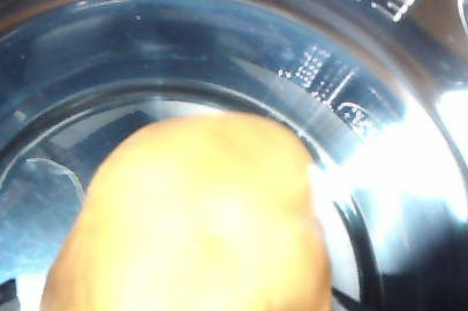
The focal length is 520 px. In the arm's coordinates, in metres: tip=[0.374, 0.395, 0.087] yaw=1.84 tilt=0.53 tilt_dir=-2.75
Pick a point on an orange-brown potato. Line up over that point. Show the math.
Orange-brown potato: at (186, 274)
Where the gripper would land: (165, 292)
Error right in the image ≈ 0.006 m
Error up in the image ≈ 0.004 m
Image right, in the arm's axes = (cos(yaw), sin(yaw)) = (cos(1.84), sin(1.84)) = (-0.266, 0.964)
Image up, in the arm's axes = (-sin(yaw), cos(yaw)) = (-0.964, -0.266)
Move = error right · image right + error up · image up = 0.006 · (-0.266, 0.964) + 0.004 · (-0.964, -0.266) = (-0.005, 0.005) m
New position = tip + move = (0.374, 0.395) + (-0.005, 0.005) = (0.369, 0.400) m
Length of the move = √((-0.005)² + 0.005²) = 0.007 m
Lined up before the move (within 0.02 m)? 0.007 < 0.02, so yes
